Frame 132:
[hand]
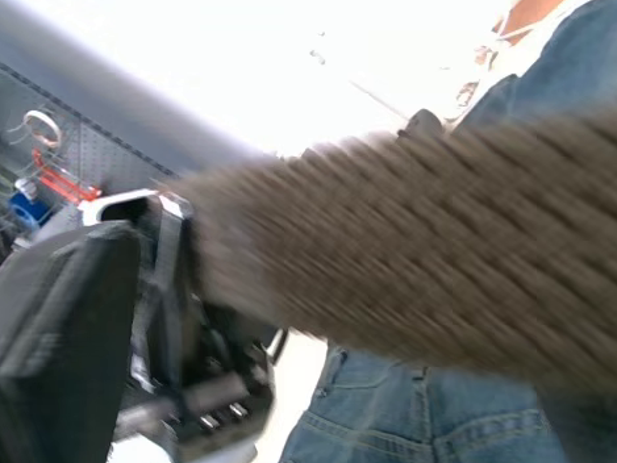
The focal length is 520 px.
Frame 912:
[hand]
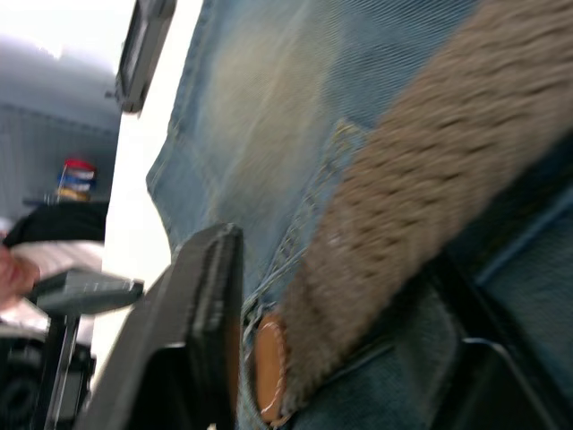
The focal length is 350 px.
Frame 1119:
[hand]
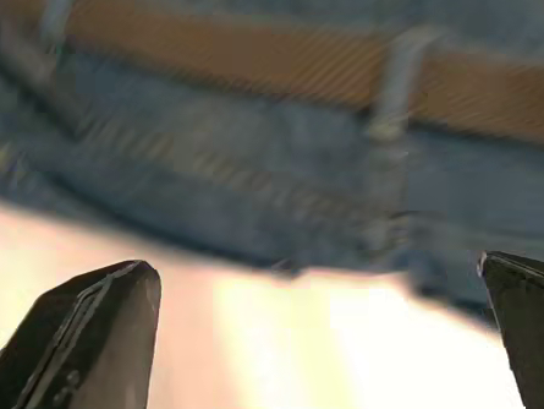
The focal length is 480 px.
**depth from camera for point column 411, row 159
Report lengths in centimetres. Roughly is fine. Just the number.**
20

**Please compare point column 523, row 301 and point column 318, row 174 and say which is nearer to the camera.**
point column 523, row 301

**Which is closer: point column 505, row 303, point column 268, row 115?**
point column 505, row 303

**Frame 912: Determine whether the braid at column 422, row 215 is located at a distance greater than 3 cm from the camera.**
Yep

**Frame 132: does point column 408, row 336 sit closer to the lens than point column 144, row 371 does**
Yep

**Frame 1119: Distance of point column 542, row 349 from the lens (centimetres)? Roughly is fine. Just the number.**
8

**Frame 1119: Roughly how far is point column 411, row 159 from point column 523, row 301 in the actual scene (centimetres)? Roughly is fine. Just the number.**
12

